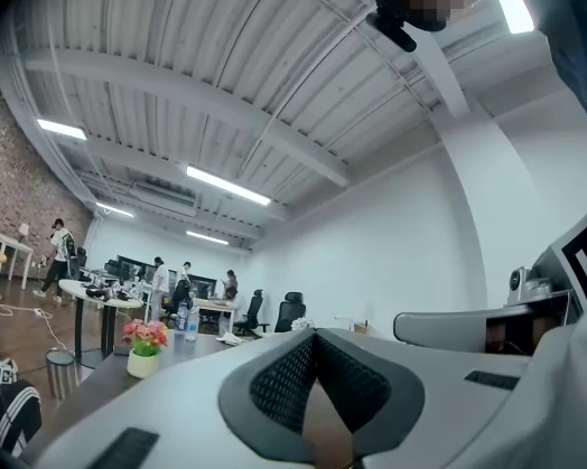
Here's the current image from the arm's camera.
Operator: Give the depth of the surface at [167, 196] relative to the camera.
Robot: It's about 11.0 ft away.
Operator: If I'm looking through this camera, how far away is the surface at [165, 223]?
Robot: That's 14.8 ft.
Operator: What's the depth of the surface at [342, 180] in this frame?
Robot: I'd say 7.6 ft.
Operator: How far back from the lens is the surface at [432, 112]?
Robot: The camera is 4.2 ft from the surface at [432, 112].
